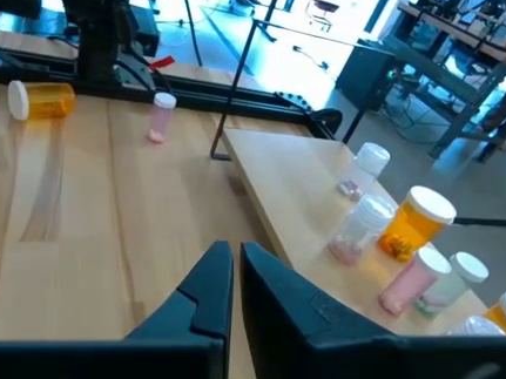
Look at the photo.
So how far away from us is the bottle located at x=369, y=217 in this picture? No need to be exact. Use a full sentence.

The bottle located at x=369, y=217 has a depth from the camera of 34 centimeters.

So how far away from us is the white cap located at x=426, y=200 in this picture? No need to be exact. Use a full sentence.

The white cap located at x=426, y=200 has a depth from the camera of 35 centimeters.

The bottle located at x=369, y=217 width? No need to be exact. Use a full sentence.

The true width of the bottle located at x=369, y=217 is 3 centimeters.

